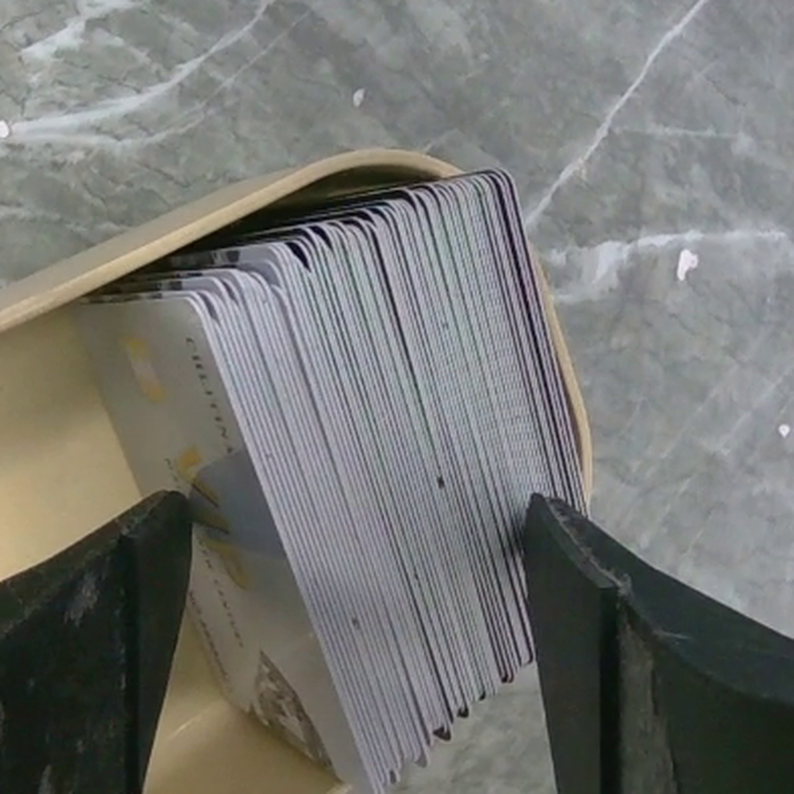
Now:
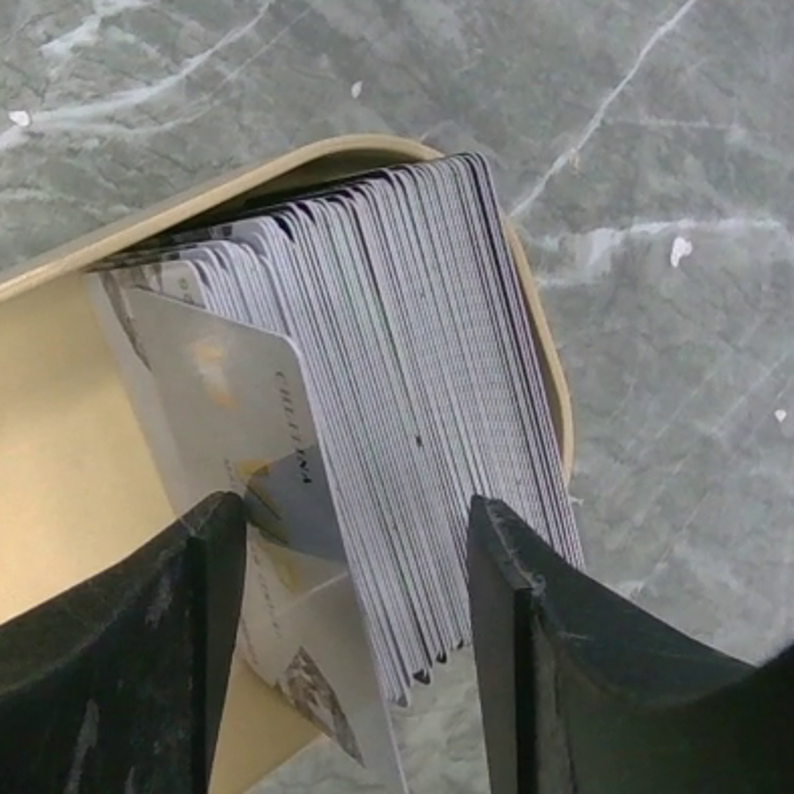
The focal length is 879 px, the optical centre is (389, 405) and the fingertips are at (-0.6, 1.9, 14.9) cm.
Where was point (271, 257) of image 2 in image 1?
[285, 287]
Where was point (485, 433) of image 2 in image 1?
[510, 472]
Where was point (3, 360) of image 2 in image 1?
out of view
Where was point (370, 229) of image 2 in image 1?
[391, 254]
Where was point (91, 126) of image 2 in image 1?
[76, 137]
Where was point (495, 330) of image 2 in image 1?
[520, 357]
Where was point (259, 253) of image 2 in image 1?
[272, 283]
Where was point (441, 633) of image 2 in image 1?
[464, 692]
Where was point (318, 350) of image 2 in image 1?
[336, 391]
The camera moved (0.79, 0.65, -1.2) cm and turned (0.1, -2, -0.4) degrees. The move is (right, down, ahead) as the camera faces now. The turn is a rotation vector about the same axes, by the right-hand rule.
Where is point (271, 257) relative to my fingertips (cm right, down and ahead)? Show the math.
Match in image 1: (285, 287)
Lens distortion: small
Corrected for the turn = (285, 287) rotated by (-0.1, 2, 0.4) degrees = (317, 288)
Shift in x = 317 - 271 = 46 px
Pixels from centre = 317 - 389 = -72 px
Depth = (focal length × move right - pixels from centre × move ahead) / shift = (879 × 0.79 - (-72) × (-1.2)) / 46 = (694.41 - 86.4) / 46 = 608.01 / 46 = 13.2 cm
Right of the camera = (x - centre x) × depth / focal length = (271 - 389) × 13.2 / 879 = -1.8 cm
Down from the camera = (y - centre y) × depth / focal length = (257 - 405) × 13.2 / 879 = -2.2 cm
Offset = (right, down, depth) - fingertips = (-1.8, -2.2, 13.2) - (-0.6, 1.9, 14.9) = (-1.2, -4.1, -1.7) cm
Between the fingers? no
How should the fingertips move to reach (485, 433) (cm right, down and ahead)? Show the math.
Match in image 1: (510, 472)
Lens distortion: small
Corrected for the turn = (510, 472) rotated by (-0.1, 2, 0.4) degrees = (541, 475)
Shift in x = 541 - 485 = 56 px
Pixels from centre = 541 - 389 = 152 px
Depth = (focal length × move right - pixels from centre × move ahead) / shift = (879 × 0.79 - 152 × (-1.2)) / 56 = (694.41 - (-182.4)) / 56 = 876.81 / 56 = 15.7 cm
Right of the camera = (x - centre x) × depth / focal length = (485 - 389) × 15.7 / 879 = 1.7 cm
Down from the camera = (y - centre y) × depth / focal length = (433 - 405) × 15.7 / 879 = 0.5 cm
Offset = (right, down, depth) - fingertips = (1.7, 0.5, 15.7) - (-0.6, 1.9, 14.9) = (2.3, -1.4, 0.8) cm
Between the fingers? no
